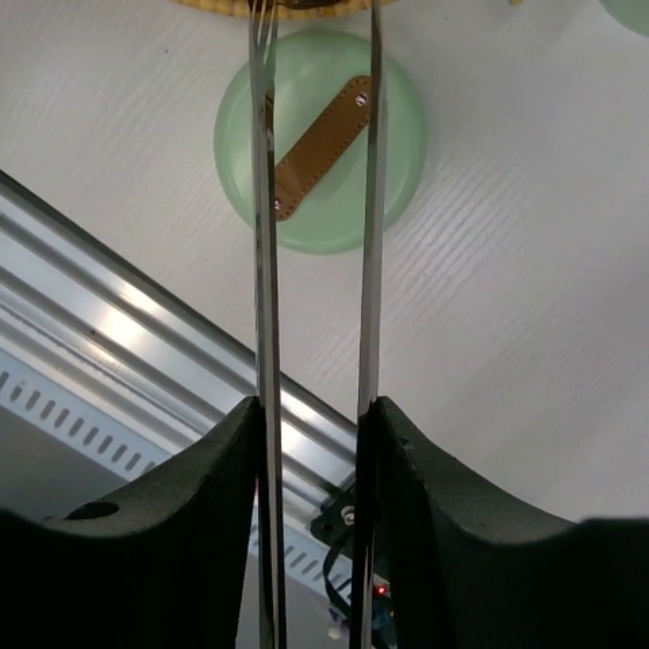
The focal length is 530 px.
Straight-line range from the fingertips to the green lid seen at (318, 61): 17 cm.
